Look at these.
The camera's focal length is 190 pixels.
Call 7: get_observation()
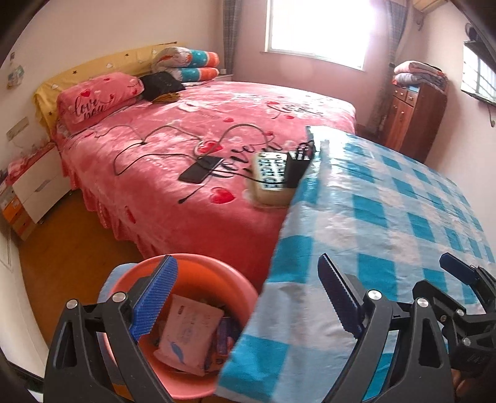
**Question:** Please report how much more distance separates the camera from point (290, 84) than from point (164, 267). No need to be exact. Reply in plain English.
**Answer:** Just about 2154 mm.

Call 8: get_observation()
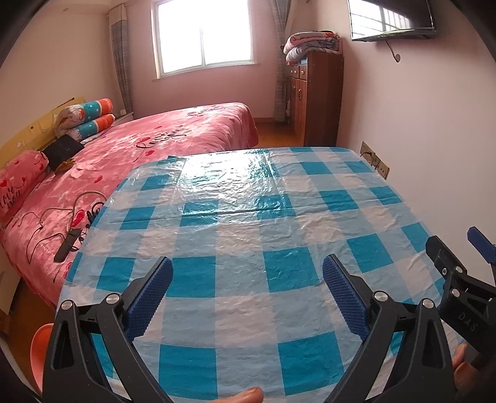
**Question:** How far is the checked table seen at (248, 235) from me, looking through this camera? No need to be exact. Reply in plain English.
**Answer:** About 246 mm.

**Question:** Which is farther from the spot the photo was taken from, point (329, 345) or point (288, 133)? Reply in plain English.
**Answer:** I'd go with point (288, 133).

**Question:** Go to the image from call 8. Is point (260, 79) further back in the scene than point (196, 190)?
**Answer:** yes

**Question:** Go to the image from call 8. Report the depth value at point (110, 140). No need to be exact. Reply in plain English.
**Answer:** I'd say 1088 mm.

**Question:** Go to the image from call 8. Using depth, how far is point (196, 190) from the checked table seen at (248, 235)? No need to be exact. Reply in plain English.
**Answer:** roughly 143 mm

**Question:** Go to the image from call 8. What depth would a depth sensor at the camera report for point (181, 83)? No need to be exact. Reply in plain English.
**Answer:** Roughly 2108 mm.

